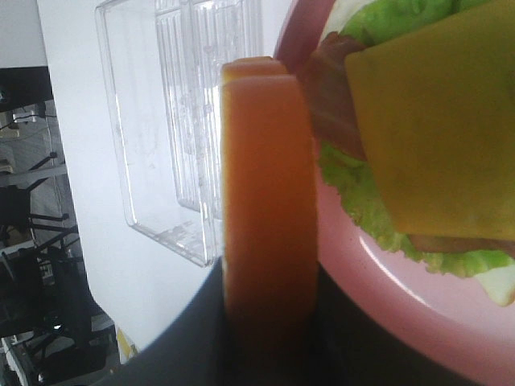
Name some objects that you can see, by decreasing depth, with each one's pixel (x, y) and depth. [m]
1. black office chair: [14, 201]; 2.831 m
2. black office chair: [76, 306]; 2.502 m
3. black office chair: [22, 297]; 2.487 m
4. clear plastic container: [162, 60]; 0.355 m
5. green lettuce leaf: [353, 179]; 0.195 m
6. pink bowl: [449, 319]; 0.191 m
7. ham slice: [323, 80]; 0.185 m
8. ham slice: [422, 243]; 0.172 m
9. yellow cheese slice: [434, 104]; 0.149 m

